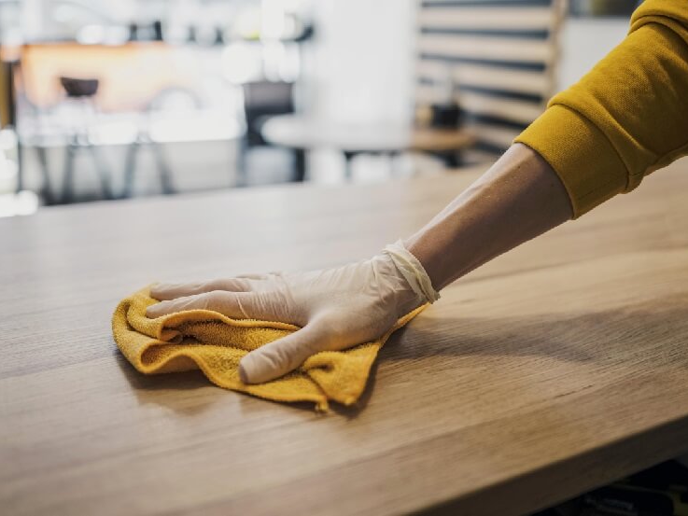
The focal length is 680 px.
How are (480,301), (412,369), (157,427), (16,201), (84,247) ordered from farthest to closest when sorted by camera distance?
(16,201), (84,247), (480,301), (412,369), (157,427)

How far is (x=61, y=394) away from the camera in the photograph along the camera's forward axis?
2.10 ft

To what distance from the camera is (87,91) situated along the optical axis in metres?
4.48

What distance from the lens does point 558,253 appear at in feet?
3.48

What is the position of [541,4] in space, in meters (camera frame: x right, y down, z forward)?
(1.04, -1.33, 3.55)

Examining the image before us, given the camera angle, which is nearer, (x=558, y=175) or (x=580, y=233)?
(x=558, y=175)

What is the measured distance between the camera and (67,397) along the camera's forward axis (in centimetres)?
63

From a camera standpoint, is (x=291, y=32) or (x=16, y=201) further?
(x=291, y=32)

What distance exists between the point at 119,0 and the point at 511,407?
206 inches

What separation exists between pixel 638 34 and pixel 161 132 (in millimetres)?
5133

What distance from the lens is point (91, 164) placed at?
5215 mm

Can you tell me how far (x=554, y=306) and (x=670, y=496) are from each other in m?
0.26

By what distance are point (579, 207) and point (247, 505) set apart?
480mm

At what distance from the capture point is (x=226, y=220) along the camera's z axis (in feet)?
4.01

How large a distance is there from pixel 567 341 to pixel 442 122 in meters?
3.31

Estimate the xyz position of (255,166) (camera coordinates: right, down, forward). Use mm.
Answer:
(-572, -590, 4361)

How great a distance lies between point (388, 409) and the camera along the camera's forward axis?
0.63 meters

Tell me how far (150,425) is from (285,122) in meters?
3.39

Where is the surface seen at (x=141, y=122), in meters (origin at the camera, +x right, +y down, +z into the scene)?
(-1.58, -1.06, 5.29)

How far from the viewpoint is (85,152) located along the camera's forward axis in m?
5.20

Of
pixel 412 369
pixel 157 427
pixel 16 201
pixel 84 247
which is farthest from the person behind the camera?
pixel 16 201

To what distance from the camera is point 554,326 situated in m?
0.81

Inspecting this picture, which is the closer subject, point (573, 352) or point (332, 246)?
point (573, 352)
